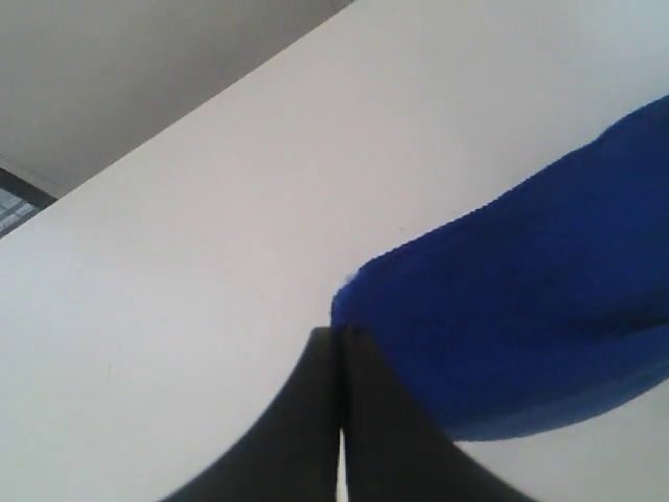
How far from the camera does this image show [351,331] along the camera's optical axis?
0.113m

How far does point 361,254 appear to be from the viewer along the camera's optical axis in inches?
21.10

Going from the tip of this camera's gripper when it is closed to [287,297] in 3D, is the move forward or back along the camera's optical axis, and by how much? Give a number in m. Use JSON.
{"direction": "forward", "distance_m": 0.426}

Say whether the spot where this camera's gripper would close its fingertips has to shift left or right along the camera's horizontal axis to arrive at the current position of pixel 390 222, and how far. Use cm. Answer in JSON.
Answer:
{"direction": "right", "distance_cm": 5.9}

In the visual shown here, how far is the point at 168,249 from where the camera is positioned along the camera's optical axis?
2.074ft

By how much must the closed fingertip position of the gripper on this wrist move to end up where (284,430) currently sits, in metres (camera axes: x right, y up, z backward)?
(-0.009, 0.002, 0.044)

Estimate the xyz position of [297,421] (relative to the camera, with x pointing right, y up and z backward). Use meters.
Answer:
(-0.005, -0.029, -0.078)

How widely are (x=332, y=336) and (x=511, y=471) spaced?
0.371m

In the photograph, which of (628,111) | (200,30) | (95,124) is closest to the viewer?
(628,111)

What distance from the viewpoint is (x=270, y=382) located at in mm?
513

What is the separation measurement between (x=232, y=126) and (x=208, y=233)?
158mm

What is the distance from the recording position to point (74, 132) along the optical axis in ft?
3.342

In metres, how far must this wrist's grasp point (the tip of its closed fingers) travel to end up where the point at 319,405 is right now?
0.037

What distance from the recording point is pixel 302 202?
0.592m

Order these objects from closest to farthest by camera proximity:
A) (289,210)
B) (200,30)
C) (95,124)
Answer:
(289,210) < (200,30) < (95,124)

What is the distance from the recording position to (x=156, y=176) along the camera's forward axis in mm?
696

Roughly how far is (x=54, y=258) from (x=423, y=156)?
502 mm

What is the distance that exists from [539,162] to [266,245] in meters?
0.302

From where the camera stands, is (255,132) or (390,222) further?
(255,132)

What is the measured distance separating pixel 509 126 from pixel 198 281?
1.260 ft

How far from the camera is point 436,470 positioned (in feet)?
0.213

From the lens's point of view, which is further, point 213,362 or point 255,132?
point 255,132

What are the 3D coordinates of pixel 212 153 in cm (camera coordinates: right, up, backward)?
(-15.8, 9.8, -67.7)

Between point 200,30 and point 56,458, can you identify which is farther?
point 200,30

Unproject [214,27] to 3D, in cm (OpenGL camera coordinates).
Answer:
(-19.9, 33.8, -87.6)

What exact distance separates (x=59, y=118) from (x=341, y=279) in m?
0.736

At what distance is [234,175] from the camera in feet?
2.124
